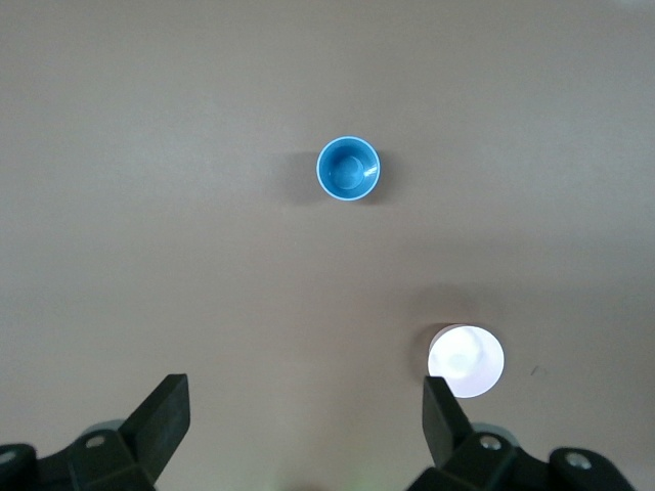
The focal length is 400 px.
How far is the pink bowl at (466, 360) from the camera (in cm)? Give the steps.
Actual size ~ 12.6 cm
Edge pixels: (437, 333), (495, 384)
Size in the image = sqrt((495 - 437)**2 + (384 - 333)**2) = 77 px
Depth = focal length * actual size / size in the image = 400 * 12.6 / 77 = 65.5 cm
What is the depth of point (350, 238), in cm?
63.9
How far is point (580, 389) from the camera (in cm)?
66.7
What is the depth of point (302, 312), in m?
0.657
